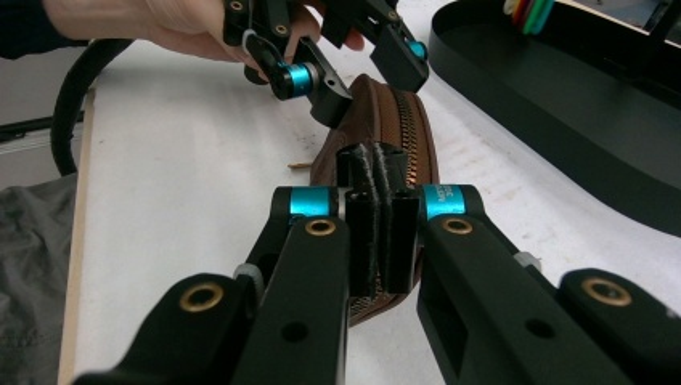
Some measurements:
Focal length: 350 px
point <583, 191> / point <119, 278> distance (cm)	27.1
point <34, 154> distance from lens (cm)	107.7
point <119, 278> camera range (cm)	18.0
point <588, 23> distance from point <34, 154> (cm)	140.2
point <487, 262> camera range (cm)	5.9
